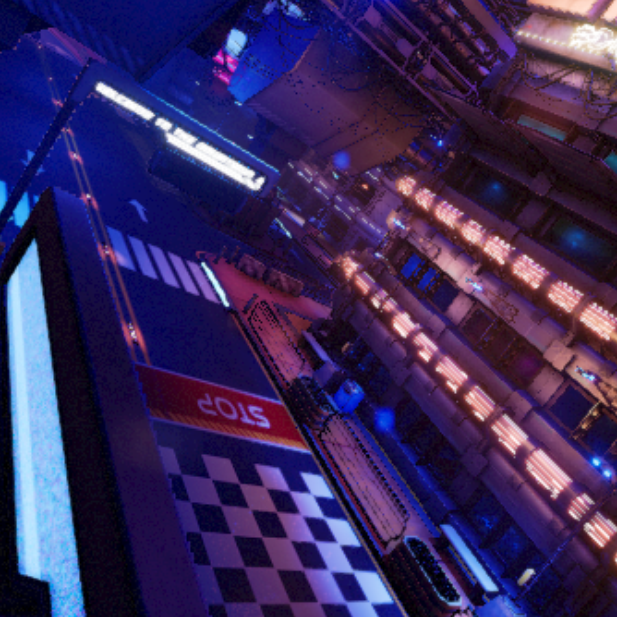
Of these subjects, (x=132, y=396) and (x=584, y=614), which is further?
(x=584, y=614)

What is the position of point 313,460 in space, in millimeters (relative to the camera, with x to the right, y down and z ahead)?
(253, 5028, 20163)

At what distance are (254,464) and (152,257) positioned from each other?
42.5 feet

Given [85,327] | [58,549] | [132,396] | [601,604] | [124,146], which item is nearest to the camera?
[58,549]

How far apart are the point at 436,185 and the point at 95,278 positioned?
78.5 ft

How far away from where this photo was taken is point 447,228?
2465cm

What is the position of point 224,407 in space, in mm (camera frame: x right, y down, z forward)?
(-2624, 3142, 19738)

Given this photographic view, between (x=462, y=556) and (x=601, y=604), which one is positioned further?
(x=462, y=556)

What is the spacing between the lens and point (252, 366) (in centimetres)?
2372

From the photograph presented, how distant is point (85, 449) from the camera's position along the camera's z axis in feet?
8.89

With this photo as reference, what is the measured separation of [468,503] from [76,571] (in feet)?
66.9

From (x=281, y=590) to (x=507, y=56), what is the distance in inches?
1201

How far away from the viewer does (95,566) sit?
2.32 m

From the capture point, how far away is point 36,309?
13.4 ft

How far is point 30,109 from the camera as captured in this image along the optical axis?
36392 millimetres

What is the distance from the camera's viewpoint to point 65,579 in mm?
2546

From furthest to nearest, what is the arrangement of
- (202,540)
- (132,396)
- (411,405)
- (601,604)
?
(411,405) > (601,604) > (202,540) > (132,396)

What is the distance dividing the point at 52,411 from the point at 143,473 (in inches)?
37.7

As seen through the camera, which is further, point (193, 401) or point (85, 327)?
point (193, 401)

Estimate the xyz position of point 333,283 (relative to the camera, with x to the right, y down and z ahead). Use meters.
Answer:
(2.09, -2.01, 45.21)

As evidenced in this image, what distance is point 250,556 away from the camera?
1450cm

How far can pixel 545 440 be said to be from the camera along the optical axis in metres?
18.9

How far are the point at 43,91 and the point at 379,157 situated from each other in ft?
79.1
